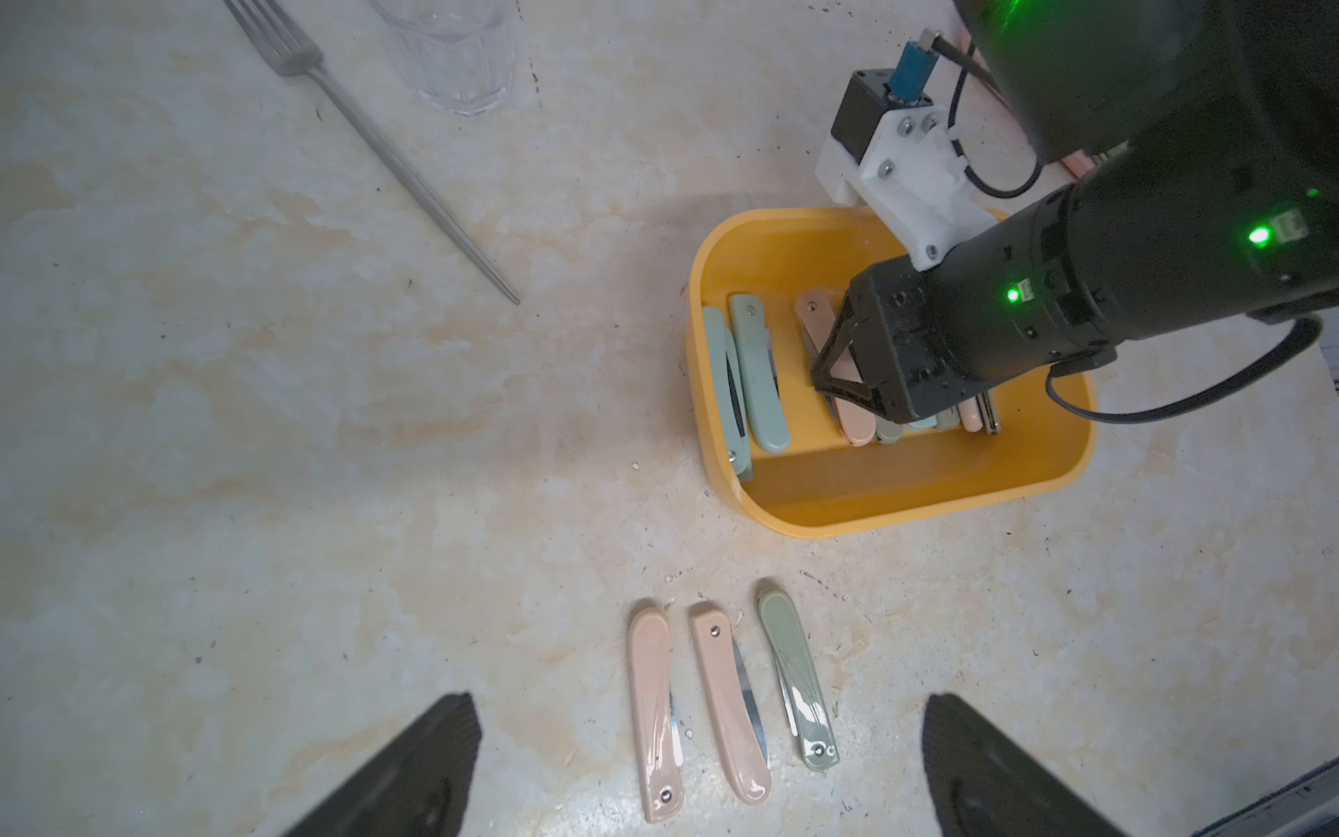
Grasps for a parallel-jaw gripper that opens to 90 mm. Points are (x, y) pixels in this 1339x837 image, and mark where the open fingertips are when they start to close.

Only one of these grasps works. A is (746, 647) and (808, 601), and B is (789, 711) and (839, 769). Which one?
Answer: A

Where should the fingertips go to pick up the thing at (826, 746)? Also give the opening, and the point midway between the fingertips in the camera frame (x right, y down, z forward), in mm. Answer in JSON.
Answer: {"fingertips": [[759, 659], [808, 631]], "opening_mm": 35, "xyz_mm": [63, 118, 276]}

